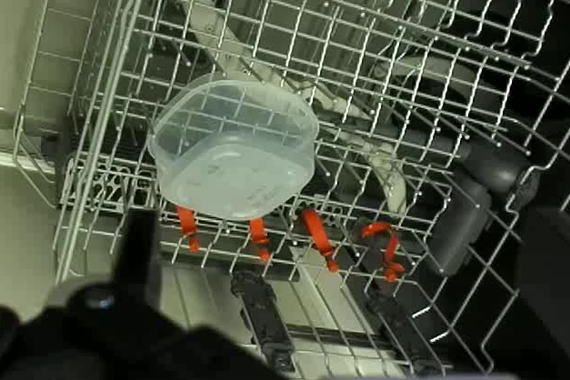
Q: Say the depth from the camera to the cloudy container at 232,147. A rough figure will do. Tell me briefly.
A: Close to 625 mm.
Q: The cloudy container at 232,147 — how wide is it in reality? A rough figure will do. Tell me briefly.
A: It's about 183 mm across.
